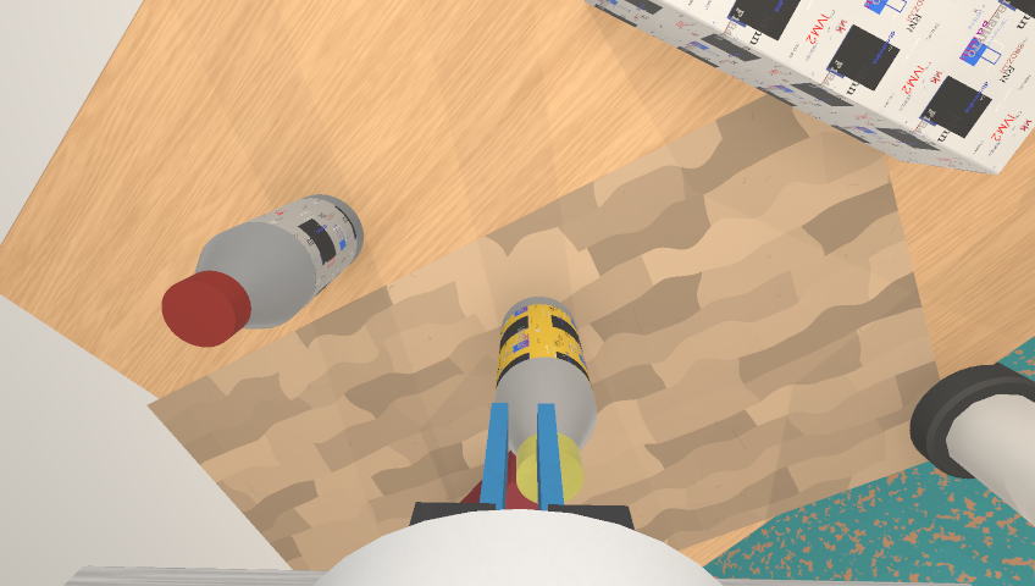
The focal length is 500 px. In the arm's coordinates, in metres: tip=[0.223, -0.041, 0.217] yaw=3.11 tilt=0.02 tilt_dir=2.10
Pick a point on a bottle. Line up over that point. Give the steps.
Bottle: pixel (544, 377)
Going straight down, the gripper lands at: (521, 225)
Error right in the image ≈ 0.012 m
Error up in the image ≈ -0.053 m
Image right, in the arm's axes = (cos(yaw), sin(yaw)) = (cos(3.11), sin(3.11)) = (-1.000, 0.032)
Image up, in the arm's axes = (-sin(yaw), cos(yaw)) = (-0.032, -1.000)
Move = error right * image right + error up * image up = 0.012 * (-1.000, 0.032) + (-0.053) * (-0.032, -1.000) = (-0.010, 0.053) m
Goal = tip + move = (0.223, -0.041) + (-0.010, 0.053) = (0.213, 0.012) m
Length of the move = sqrt((-0.010)^2 + 0.053^2) = 0.054 m
Lined up before moving (within 0.02 m)? 0.054 >= 0.02, so no
